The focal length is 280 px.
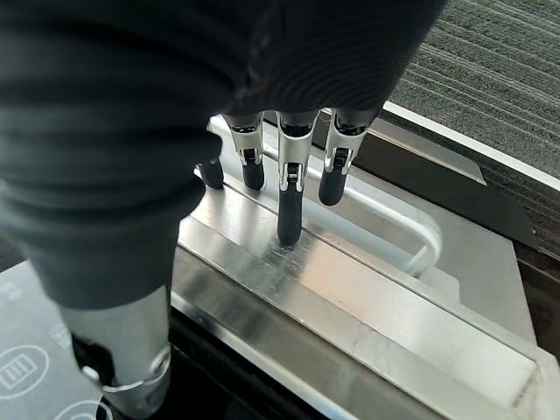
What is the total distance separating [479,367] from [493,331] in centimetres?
2.4

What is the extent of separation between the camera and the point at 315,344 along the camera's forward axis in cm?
10.8

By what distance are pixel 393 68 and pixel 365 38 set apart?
1.8cm

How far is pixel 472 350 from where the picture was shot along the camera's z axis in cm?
10.9

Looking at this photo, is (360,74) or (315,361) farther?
(315,361)

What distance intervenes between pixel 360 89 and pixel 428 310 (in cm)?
10.1

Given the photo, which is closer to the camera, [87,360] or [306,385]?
[87,360]

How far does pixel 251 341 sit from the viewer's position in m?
0.070

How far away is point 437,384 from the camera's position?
0.113 m

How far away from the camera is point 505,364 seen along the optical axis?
0.107 meters

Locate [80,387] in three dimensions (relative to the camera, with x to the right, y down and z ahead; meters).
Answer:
(-0.082, 0.072, 0.122)

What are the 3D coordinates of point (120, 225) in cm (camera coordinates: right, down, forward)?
(-2.6, 0.0, 4.9)

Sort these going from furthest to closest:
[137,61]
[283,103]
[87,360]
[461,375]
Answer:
[461,375] → [283,103] → [87,360] → [137,61]

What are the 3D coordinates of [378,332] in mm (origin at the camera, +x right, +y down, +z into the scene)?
(54, 52, 134)

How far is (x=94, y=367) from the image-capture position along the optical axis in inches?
2.45

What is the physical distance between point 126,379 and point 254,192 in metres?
0.132

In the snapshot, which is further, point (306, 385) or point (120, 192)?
point (306, 385)

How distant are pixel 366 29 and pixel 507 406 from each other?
153mm

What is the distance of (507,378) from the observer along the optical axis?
4.47 inches

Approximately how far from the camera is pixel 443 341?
0.387 feet

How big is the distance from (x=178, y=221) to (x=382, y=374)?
112mm

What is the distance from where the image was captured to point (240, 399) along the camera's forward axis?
67mm

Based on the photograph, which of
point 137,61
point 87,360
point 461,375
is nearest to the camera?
point 137,61
